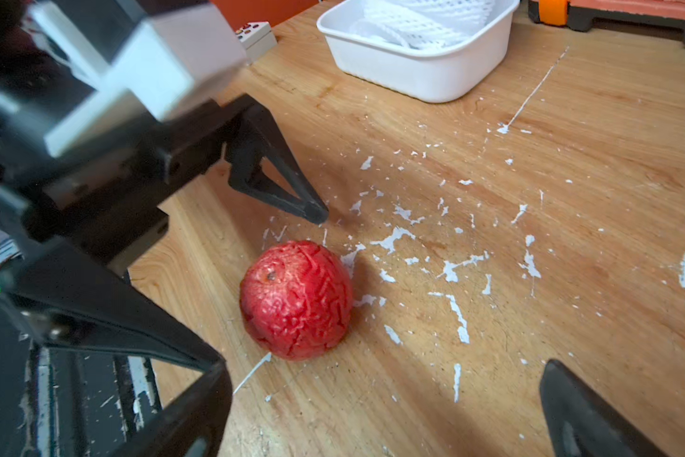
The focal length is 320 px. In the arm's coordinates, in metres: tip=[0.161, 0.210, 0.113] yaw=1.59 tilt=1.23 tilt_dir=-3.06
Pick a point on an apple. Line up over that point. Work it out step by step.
Apple: pixel (297, 298)
Going straight down, the gripper lands at: (425, 441)
Offset right in the picture ≈ -0.059 m
Offset up in the picture ≈ 0.053 m
Picture right, in the arm's axes = (cos(yaw), sin(yaw)) = (cos(1.59), sin(1.59)) = (-0.019, 1.000)
Picture up, in the arm's axes = (-sin(yaw), cos(yaw)) = (-1.000, -0.019)
Move = offset right · picture right + offset up · picture up = -0.059 · (-0.019, 1.000) + 0.053 · (-1.000, -0.019) = (-0.052, -0.060) m
Target = tip + move = (0.161, 0.210) + (-0.052, -0.060) = (0.109, 0.150) m
Length of the move = √((-0.052)² + (-0.060)²) = 0.079 m
Lined up already (within 0.02 m)? 0.079 ≥ 0.02, so no
